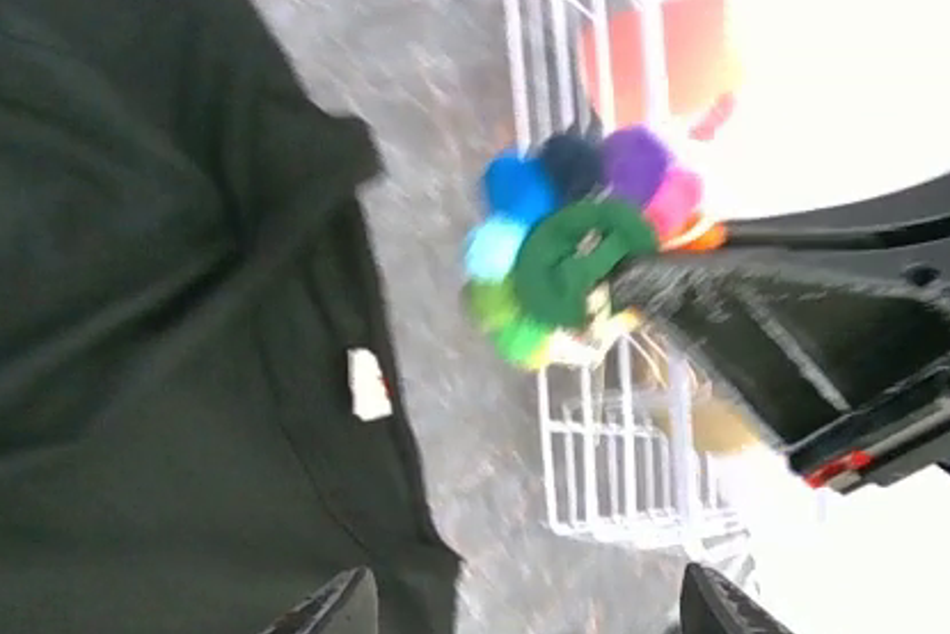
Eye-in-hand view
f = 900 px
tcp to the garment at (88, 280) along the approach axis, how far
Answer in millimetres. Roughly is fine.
~158 mm
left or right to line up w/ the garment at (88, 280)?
Left
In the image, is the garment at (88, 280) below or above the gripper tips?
Above
